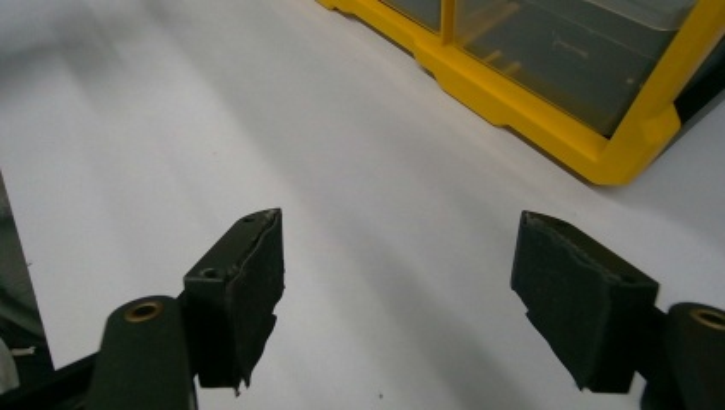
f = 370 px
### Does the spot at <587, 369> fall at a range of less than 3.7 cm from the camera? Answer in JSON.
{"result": false}

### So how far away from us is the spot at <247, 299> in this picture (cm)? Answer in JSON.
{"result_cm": 7.5}

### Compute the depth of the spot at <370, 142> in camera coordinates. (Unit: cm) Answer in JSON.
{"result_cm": 23.7}

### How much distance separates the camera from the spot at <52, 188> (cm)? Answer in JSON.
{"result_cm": 26.2}

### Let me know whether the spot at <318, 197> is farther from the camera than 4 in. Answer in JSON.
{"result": true}

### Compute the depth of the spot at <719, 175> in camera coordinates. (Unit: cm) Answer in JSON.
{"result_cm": 18.8}

